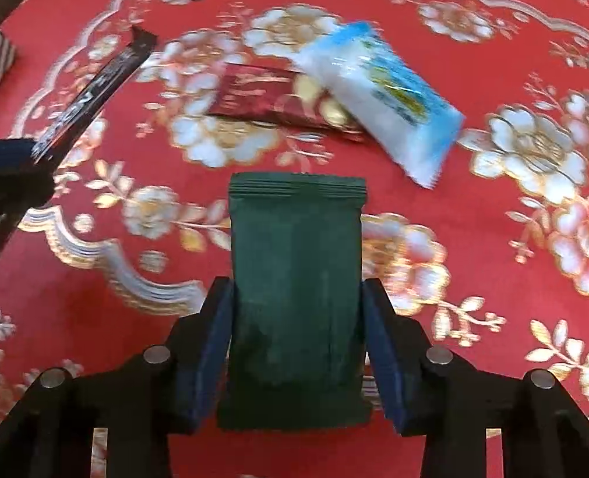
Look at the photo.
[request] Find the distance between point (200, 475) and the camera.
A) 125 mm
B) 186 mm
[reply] A
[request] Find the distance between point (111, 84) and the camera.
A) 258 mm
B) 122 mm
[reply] B
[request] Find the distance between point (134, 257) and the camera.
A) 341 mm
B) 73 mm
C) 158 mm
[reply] C
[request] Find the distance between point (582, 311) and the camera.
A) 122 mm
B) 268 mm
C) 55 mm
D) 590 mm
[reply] A
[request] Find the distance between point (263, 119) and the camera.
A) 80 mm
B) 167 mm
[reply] B
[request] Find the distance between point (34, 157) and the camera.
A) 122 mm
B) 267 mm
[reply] A
